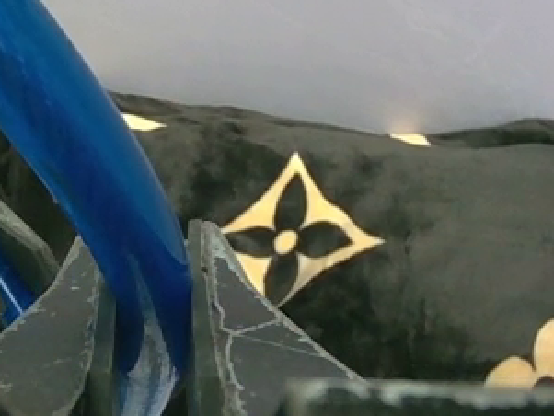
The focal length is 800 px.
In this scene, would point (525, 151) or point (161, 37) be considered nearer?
point (161, 37)

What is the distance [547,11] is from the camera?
0.78 metres

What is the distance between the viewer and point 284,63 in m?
0.76

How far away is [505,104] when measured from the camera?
2.696ft

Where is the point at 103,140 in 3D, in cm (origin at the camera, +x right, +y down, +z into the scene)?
(-2.1, -0.8, 9.3)

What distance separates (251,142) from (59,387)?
60.2 centimetres

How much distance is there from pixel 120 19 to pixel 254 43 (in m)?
0.13

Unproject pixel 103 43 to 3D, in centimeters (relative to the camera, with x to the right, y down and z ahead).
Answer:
(-16.1, -15.3, 71.5)

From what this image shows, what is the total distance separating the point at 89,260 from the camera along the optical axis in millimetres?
110

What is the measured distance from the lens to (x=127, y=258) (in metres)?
0.10

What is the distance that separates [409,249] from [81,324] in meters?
0.56

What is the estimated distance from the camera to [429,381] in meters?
0.64

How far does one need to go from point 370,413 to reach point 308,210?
603 mm

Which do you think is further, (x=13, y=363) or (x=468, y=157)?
(x=468, y=157)

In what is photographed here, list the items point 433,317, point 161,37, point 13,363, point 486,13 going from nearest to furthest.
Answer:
point 13,363 < point 433,317 < point 161,37 < point 486,13

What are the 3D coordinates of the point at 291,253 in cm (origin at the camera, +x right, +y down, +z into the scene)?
(0.9, 3.4, 62.0)

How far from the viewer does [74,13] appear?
697 mm

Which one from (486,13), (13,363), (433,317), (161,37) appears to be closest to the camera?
(13,363)

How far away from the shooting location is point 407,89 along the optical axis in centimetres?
79.5

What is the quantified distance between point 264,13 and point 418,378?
13.49 inches

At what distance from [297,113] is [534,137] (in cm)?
23.3

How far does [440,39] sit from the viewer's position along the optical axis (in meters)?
0.78

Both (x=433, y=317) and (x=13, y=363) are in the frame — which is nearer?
(x=13, y=363)
